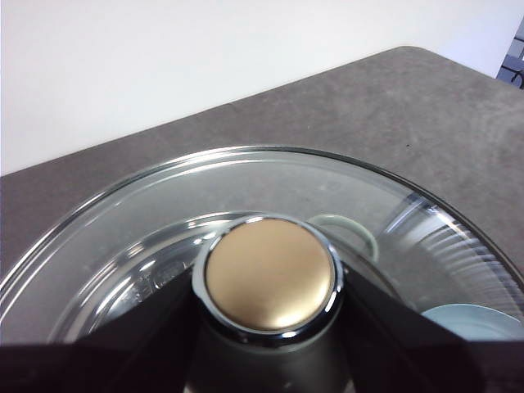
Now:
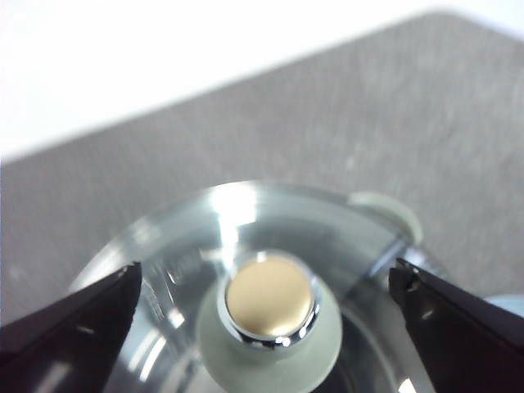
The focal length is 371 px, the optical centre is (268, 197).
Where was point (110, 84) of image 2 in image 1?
[100, 107]
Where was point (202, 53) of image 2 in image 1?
[188, 79]
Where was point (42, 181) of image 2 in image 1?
[32, 197]
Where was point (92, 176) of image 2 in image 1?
[80, 192]
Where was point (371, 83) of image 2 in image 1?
[344, 109]
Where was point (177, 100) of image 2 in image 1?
[163, 122]
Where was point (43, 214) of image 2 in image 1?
[32, 228]
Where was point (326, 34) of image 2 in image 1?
[304, 64]
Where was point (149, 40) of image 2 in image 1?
[138, 67]
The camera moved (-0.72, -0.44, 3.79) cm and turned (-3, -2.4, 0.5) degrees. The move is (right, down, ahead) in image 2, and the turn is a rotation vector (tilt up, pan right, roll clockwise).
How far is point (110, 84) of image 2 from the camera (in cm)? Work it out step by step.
Match in image 1: (100, 107)
Lens distortion: small
Corrected for the turn = (100, 107) rotated by (3, 2.4, -0.5) degrees = (115, 89)
Shift in x = 115 - 110 = 5 px, too small to triangulate
Estimated depth ≈ 56.5 cm
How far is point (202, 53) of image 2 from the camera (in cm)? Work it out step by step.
Match in image 1: (188, 79)
Lens distortion: small
Corrected for the turn = (188, 79) rotated by (3, 2.4, -0.5) degrees = (202, 59)
Shift in y = 59 - 53 = 6 px, too small to triangulate
Estimated depth ≈ 62.0 cm
